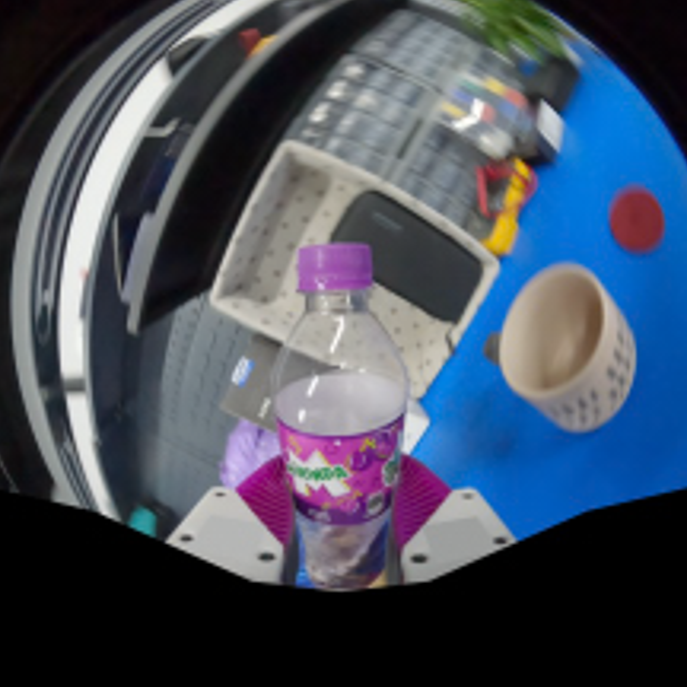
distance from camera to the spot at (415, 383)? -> 43.1 cm
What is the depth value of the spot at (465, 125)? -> 30.9 cm
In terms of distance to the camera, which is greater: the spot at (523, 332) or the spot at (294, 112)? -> The spot at (294, 112)
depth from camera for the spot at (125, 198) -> 35.9 cm
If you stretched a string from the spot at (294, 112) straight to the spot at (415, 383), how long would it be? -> 61.7 cm
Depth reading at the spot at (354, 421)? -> 9.5 cm
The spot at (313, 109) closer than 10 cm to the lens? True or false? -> False
